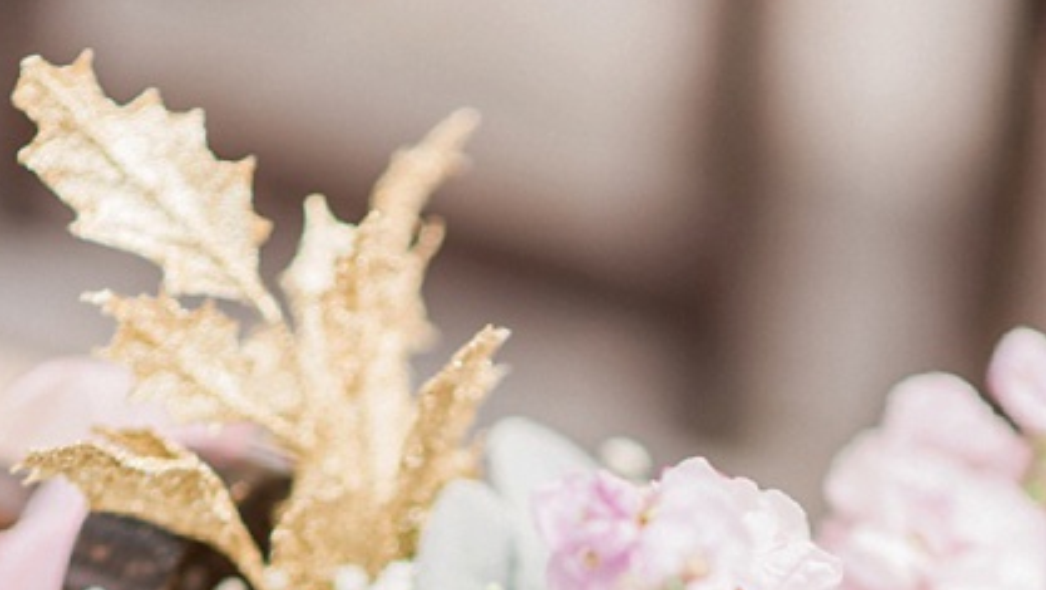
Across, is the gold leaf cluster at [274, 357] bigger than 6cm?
Yep.
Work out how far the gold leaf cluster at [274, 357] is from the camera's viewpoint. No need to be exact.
55cm.
